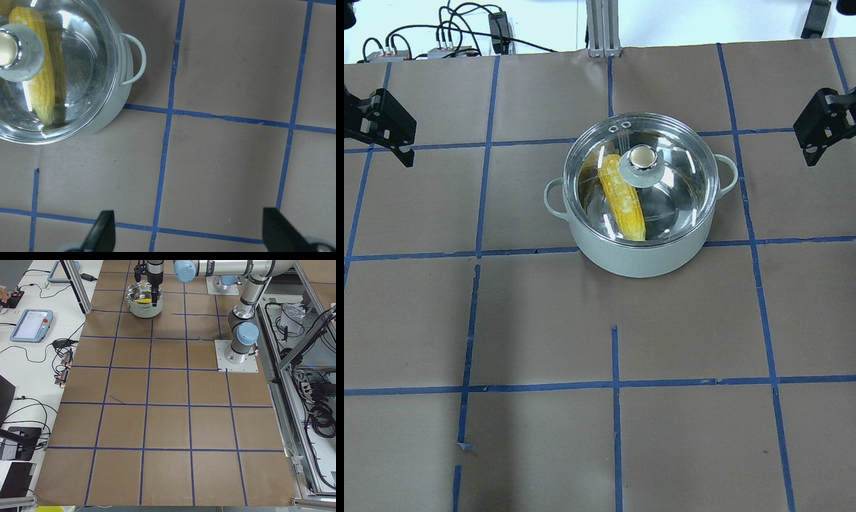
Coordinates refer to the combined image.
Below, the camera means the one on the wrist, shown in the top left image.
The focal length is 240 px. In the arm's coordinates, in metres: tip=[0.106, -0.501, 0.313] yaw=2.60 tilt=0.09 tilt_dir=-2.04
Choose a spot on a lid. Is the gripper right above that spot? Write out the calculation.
Lid: pixel (79, 68)
Going straight down, the gripper lands at: (177, 151)
Offset right in the picture ~ -0.167 m
Offset up in the picture ~ 0.156 m
Picture right, in the arm's axes = (cos(yaw), sin(yaw)) = (cos(2.60), sin(2.60)) = (-0.857, 0.516)
Picture up, in the arm's axes = (-sin(yaw), cos(yaw)) = (-0.516, -0.857)
Move = offset right * picture right + offset up * picture up = -0.167 * (-0.857, 0.516) + 0.156 * (-0.516, -0.857) = (0.063, -0.220) m
Target = tip + move = (0.106, -0.501) + (0.063, -0.220) = (0.169, -0.721) m
Length of the move = sqrt(0.063**2 + (-0.220)**2) = 0.229 m
Lined up (within 0.02 m)? 0.229 >= 0.02, so no
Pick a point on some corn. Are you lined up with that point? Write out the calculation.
Corn: pixel (42, 79)
Going straight down, the gripper lands at: (177, 151)
Offset right in the picture ~ -0.210 m
Offset up in the picture ~ 0.130 m
Picture right, in the arm's axes = (cos(yaw), sin(yaw)) = (cos(2.60), sin(2.60)) = (-0.857, 0.516)
Picture up, in the arm's axes = (-sin(yaw), cos(yaw)) = (-0.516, -0.857)
Move = offset right * picture right + offset up * picture up = -0.210 * (-0.857, 0.516) + 0.130 * (-0.516, -0.857) = (0.113, -0.220) m
Target = tip + move = (0.106, -0.501) + (0.113, -0.220) = (0.219, -0.721) m
Length of the move = sqrt(0.113**2 + (-0.220)**2) = 0.247 m
Lined up (within 0.02 m)? 0.247 >= 0.02, so no
